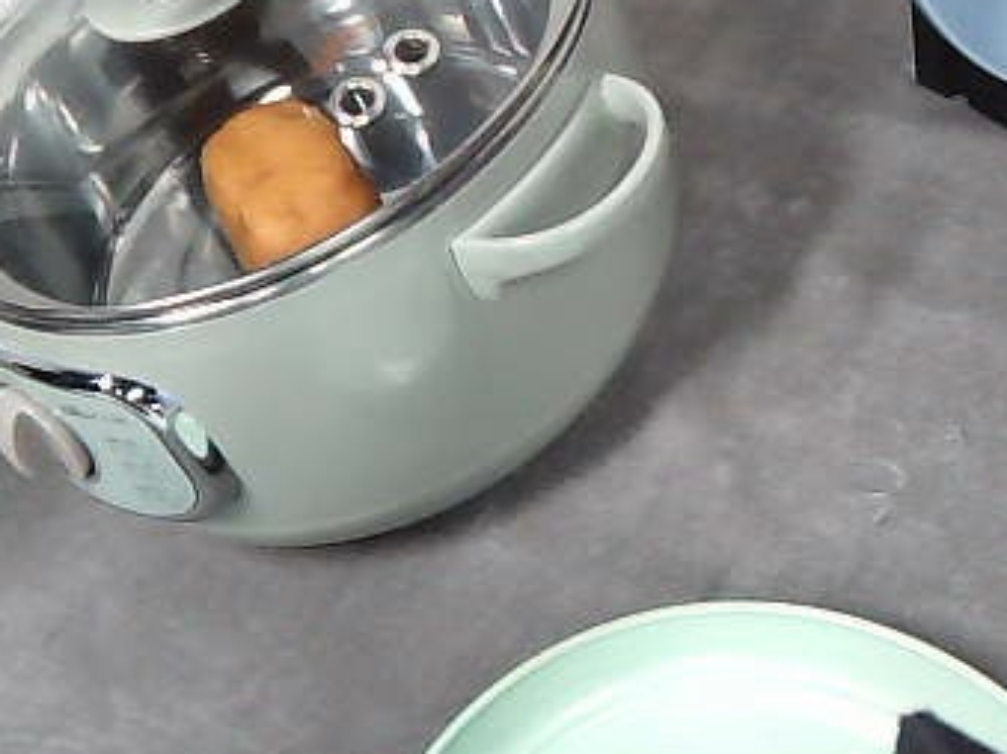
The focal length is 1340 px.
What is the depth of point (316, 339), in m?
0.370
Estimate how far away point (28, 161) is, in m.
0.491
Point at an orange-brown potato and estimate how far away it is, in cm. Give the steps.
Pixel: (286, 182)
Edges: (214, 209), (341, 146)
Apparent size = sqrt((341 - 214)**2 + (209 - 146)**2) = 142 px
True size ~ 4.9 cm
Depth = focal length * true size / apparent size = 1340 * 4.9 / 142 = 46.2 cm
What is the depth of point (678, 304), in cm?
48.4
